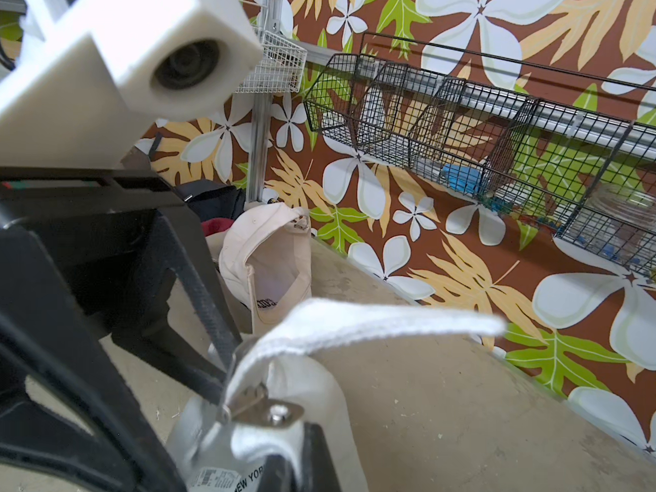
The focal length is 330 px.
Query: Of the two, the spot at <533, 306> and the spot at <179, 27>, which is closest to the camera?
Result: spot at <179, 27>
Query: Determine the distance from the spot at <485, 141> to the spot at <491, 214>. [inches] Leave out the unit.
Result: 4.8
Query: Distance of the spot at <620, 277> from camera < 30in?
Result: yep
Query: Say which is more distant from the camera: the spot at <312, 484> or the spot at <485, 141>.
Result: spot at <485, 141>
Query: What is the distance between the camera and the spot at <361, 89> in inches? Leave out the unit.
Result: 28.4
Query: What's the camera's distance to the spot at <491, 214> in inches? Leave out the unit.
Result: 25.3
